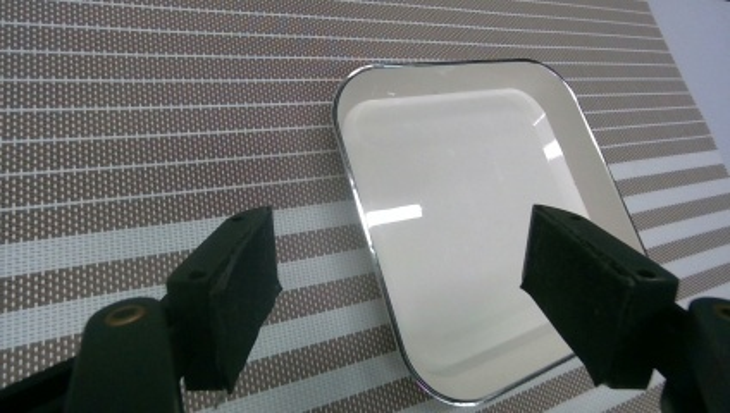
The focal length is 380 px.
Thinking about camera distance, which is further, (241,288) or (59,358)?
(59,358)

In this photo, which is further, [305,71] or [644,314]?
[305,71]

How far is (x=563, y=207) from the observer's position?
0.693 feet

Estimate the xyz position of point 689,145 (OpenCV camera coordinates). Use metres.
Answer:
(0.241, -0.046, 0.276)

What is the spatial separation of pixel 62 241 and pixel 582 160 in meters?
0.25

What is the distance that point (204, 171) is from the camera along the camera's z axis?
15.3 cm

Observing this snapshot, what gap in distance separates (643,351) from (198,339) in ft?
0.27

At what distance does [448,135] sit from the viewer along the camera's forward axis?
0.20 meters

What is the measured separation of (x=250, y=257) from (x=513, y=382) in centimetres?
12.5

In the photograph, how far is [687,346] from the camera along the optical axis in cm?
6.2

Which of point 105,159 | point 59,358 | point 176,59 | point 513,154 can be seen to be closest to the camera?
point 59,358

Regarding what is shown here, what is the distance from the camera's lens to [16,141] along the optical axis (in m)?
0.13

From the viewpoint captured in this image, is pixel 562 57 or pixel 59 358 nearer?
pixel 59 358

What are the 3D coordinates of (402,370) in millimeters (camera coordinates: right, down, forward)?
(15, 69, 156)

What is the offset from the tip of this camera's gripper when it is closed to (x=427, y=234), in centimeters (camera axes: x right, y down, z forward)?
(2.0, 0.6, 6.4)

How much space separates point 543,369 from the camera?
0.16m

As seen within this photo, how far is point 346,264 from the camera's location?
0.16 m

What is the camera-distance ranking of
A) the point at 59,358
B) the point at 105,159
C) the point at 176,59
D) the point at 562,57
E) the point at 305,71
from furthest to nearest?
1. the point at 562,57
2. the point at 305,71
3. the point at 176,59
4. the point at 105,159
5. the point at 59,358

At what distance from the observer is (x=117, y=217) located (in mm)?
137

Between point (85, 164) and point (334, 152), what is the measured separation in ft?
0.32

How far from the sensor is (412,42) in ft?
0.70

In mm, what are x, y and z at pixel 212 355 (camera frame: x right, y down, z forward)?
(-28, 27, 67)

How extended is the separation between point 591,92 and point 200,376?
0.28 m

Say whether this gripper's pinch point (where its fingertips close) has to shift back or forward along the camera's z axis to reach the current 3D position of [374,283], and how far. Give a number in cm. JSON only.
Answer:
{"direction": "forward", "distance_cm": 4.9}

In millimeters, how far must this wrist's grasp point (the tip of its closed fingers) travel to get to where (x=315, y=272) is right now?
56

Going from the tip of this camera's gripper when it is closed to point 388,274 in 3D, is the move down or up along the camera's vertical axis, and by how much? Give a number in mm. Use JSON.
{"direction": "down", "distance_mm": 22}

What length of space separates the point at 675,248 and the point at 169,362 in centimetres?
29.1
